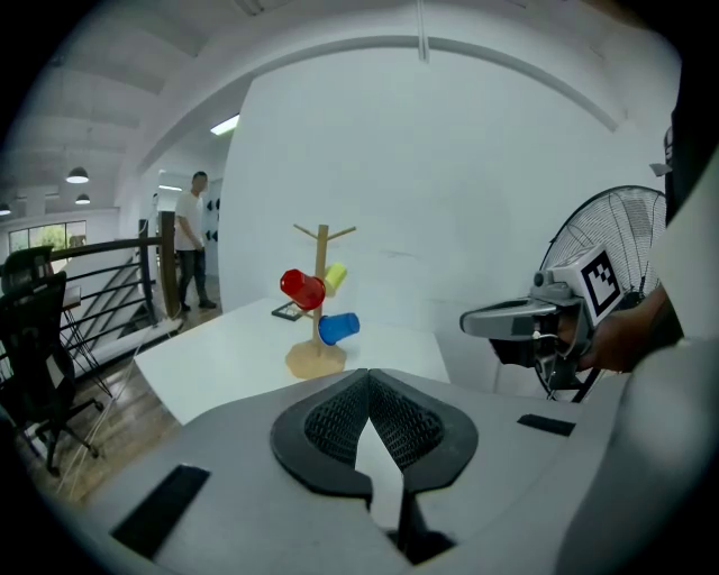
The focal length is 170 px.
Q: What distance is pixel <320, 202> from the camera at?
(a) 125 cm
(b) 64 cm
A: b
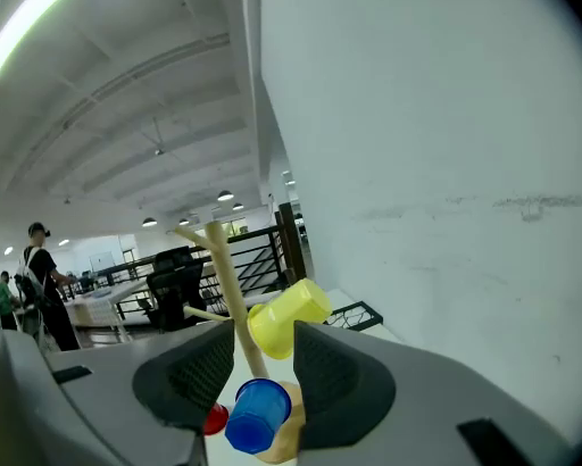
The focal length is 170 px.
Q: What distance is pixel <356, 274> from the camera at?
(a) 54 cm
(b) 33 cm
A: a
